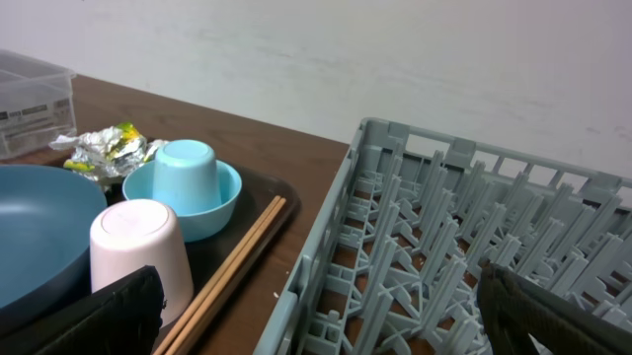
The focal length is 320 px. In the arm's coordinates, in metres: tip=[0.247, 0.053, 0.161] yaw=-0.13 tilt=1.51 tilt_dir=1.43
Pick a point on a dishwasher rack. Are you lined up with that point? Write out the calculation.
Dishwasher rack: at (445, 246)
Going straight down, the gripper lands: below the picture
Error right in the picture ≈ 0.140 m
Error up in the picture ≈ 0.171 m
Picture right, in the arm's axes = (cos(yaw), sin(yaw)) = (cos(-0.13), sin(-0.13)) = (0.992, -0.130)
Picture up, in the arm's axes = (-sin(yaw), cos(yaw)) = (0.130, 0.992)
Move = error right · picture right + error up · picture up = 0.140 · (0.992, -0.130) + 0.171 · (0.130, 0.992) = (0.161, 0.151) m
Target = tip + move = (0.247, 0.053) + (0.161, 0.151) = (0.408, 0.204) m
Length of the move = √(0.161² + 0.151²) = 0.221 m
Lined up (within 0.02 m)? 0.221 ≥ 0.02, so no
